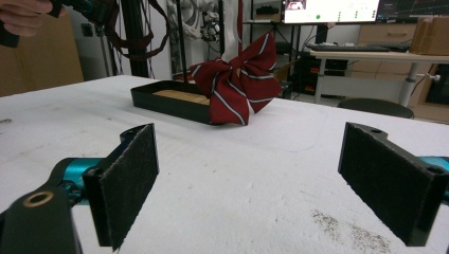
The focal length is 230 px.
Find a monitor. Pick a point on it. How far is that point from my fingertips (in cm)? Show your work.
Where the fingertips would meet: at (242, 140), depth: about 11.2 cm
Monitor: at (304, 12), depth: about 154.8 cm
Ahead = object depth - fingertip depth = 154.8 - 11.2 = 143.6 cm
Right of the fingertips: about 53.3 cm
Down from the fingertips: about -78.1 cm
Straight-line distance = sqrt(ahead^2 + right^2 + down^2) = sqrt(143.6^2 + 53.3^2 + (-78.1)^2) = 171.9 cm
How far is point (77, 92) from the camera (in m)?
0.515
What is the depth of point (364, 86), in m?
1.683
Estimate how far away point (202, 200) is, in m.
0.194
